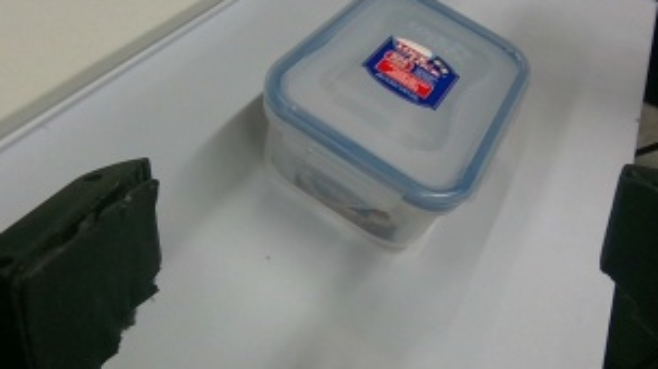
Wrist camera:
> Looking at the picture, what's the actual width of the container at pixel (398, 108) in cm?
9.0 cm
> Depth of the container at pixel (398, 108) from the viewer in cm?
18.9 cm
